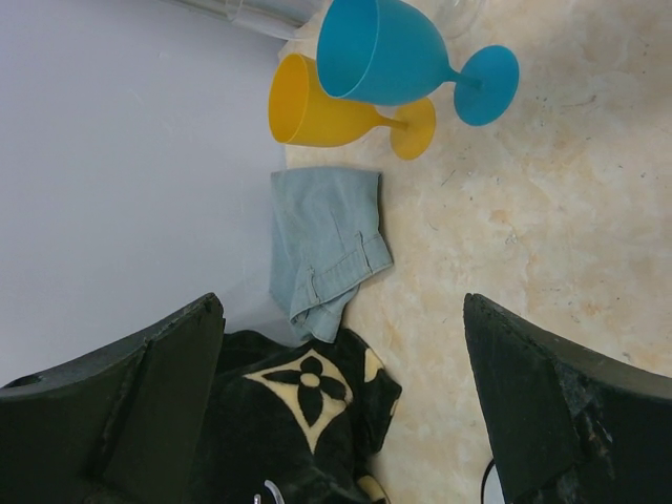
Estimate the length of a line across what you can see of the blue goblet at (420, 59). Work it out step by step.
Real size: about 18.4 cm
Edge pixels: (319, 39), (518, 79)
Apparent size = sqrt((518 - 319)^2 + (79 - 39)^2) = 203 px
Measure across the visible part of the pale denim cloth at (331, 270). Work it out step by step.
Real size: about 24.8 cm
Edge pixels: (331, 167), (331, 341)
Apparent size = 341 - 167 = 174 px
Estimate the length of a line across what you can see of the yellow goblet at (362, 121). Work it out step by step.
Real size: about 18.3 cm
Edge pixels: (270, 91), (429, 144)
Apparent size = sqrt((429 - 270)^2 + (144 - 91)^2) = 168 px
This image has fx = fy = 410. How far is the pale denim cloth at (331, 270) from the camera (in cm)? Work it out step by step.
Distance = focal length * real size / apparent size = 410 * 24.8 / 174 = 58.4 cm
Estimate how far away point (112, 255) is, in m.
0.60
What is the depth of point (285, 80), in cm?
41.3
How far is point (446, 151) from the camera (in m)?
0.44
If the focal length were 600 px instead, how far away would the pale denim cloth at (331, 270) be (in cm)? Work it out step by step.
Distance = focal length * real size / apparent size = 600 * 24.8 / 174 = 85.5 cm
